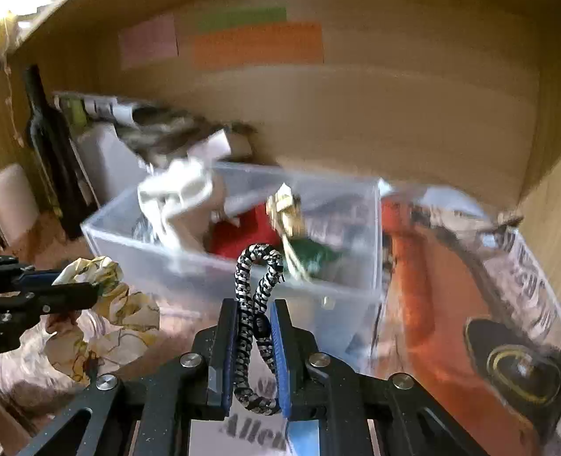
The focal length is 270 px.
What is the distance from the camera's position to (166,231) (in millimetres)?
203

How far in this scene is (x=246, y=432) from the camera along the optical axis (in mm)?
137

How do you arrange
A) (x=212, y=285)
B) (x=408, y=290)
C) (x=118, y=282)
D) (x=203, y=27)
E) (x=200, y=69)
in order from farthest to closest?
(x=200, y=69) → (x=203, y=27) → (x=408, y=290) → (x=212, y=285) → (x=118, y=282)

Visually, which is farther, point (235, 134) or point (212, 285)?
point (235, 134)

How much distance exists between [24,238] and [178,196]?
1.099ft

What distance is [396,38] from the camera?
0.853 feet

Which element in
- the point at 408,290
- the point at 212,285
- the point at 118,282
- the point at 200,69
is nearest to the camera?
the point at 118,282

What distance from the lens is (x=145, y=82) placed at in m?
0.409

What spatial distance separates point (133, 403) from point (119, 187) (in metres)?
0.356

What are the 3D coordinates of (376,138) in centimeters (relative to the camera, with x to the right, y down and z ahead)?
(13.5, -12.4, 34.7)

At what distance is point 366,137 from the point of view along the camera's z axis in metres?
0.352

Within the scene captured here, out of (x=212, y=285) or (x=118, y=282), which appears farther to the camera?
(x=212, y=285)

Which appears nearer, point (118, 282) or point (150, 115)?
point (118, 282)

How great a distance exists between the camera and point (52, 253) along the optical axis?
0.990ft

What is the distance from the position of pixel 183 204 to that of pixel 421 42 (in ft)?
1.120

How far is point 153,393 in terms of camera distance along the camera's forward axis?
0.056 m

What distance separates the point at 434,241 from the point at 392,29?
280 mm

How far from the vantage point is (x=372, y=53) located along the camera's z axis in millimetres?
284

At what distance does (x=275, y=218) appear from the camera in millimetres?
205

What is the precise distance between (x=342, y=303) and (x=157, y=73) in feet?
1.548

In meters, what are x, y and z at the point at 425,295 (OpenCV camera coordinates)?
(0.149, 0.065, 0.241)

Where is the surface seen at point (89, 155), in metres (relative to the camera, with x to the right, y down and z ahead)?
(-0.275, -0.111, 0.315)

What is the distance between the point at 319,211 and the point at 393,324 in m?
0.184
